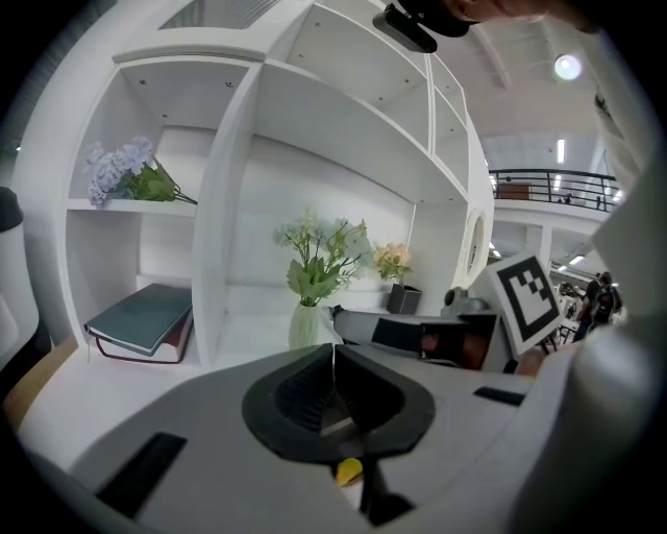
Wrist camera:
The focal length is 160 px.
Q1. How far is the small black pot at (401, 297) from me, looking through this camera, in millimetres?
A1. 574 millimetres.

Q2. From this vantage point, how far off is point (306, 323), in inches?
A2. 10.3 inches.

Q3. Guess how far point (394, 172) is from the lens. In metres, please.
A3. 0.438 metres.

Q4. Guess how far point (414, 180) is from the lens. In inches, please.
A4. 17.8 inches.

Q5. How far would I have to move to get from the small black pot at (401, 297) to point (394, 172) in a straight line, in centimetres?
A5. 44.6 centimetres.

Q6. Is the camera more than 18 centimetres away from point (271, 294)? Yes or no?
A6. Yes.

